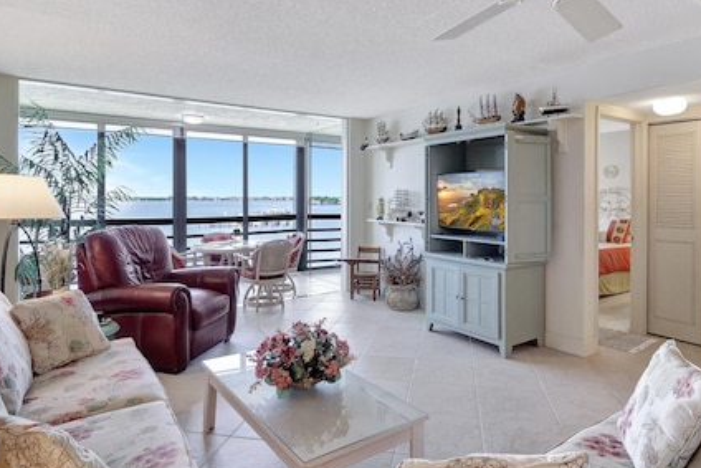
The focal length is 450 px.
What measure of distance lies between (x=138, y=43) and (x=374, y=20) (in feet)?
5.59

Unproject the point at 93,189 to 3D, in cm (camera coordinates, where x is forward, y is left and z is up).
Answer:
(535, 293, 53)

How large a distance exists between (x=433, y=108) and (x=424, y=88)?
0.65 metres

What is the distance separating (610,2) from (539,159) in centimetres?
154

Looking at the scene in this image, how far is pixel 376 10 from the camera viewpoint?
251cm

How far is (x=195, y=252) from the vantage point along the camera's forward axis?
19.0 feet

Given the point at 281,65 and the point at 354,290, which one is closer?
the point at 281,65

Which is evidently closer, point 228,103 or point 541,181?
point 541,181

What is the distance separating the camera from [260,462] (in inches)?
90.6

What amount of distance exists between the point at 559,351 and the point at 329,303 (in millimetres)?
2761

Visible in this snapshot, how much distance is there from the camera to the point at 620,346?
12.7 feet

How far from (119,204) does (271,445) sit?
5.28 meters

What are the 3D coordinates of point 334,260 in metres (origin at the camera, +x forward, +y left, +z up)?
(8.42, 0.27, -0.46)

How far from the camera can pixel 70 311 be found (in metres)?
2.56

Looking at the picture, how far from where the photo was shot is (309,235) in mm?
8162

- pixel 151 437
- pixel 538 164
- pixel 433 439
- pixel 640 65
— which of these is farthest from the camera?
pixel 538 164

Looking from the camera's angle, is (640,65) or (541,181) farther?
(541,181)

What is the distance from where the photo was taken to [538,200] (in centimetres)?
374

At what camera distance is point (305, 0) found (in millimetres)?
2413

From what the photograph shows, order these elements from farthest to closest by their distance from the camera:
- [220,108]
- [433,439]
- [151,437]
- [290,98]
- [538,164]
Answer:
1. [220,108]
2. [290,98]
3. [538,164]
4. [433,439]
5. [151,437]

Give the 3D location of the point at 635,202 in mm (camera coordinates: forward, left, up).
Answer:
(4137, -2697, 304)

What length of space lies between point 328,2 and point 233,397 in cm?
206

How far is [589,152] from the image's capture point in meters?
3.54
